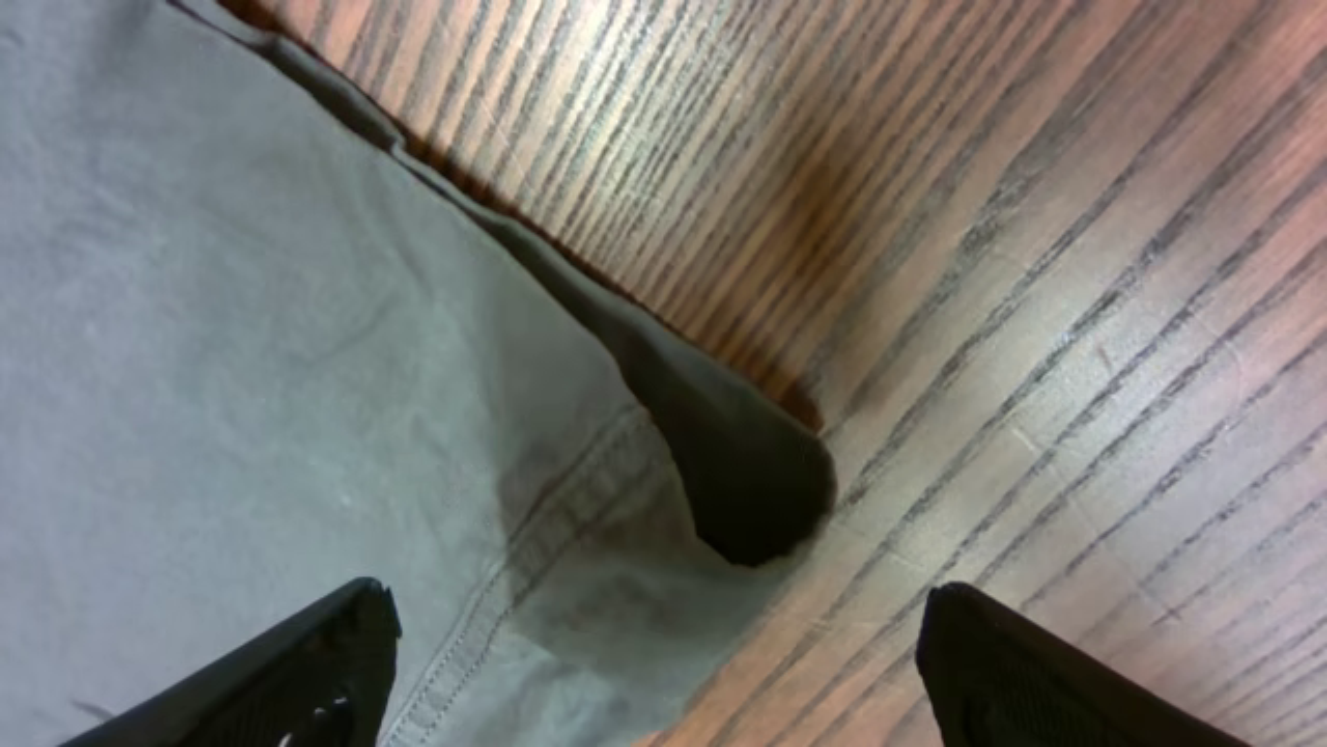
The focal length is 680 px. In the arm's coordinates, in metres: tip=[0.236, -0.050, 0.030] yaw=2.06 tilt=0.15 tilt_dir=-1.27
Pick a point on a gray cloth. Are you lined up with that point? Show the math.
Gray cloth: at (334, 393)
Spot straight below the gripper: (683, 493)
Error right in the picture ≈ -0.074 m
Error up in the picture ≈ 0.011 m
Picture right, in the arm's axes = (cos(yaw), sin(yaw)) = (cos(2.06), sin(2.06)) = (-0.470, 0.883)
Picture up, in the arm's axes = (-sin(yaw), cos(yaw)) = (-0.883, -0.470)
Move = error right × picture right + error up × picture up = -0.074 × (-0.470, 0.883) + 0.011 × (-0.883, -0.470) = (0.025, -0.071) m
Target = tip + move = (0.236, -0.050) + (0.025, -0.071) = (0.261, -0.121) m
Distance to move = √(0.025² + (-0.071)²) = 0.075 m
Lined up (within 0.02 m)? 0.075 ≥ 0.02, so no
